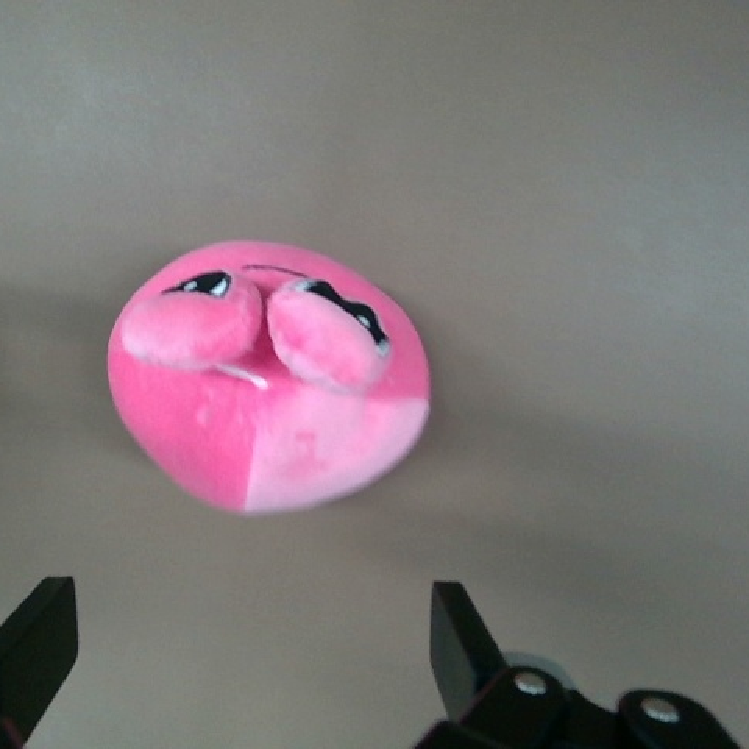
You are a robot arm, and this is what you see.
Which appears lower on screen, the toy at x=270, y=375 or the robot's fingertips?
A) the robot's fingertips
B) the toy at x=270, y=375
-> A
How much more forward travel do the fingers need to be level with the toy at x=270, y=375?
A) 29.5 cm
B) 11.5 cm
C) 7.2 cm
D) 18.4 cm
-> B
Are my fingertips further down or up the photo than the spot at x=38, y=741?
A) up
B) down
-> A
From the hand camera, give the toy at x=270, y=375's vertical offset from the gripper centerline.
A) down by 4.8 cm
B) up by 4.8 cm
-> B
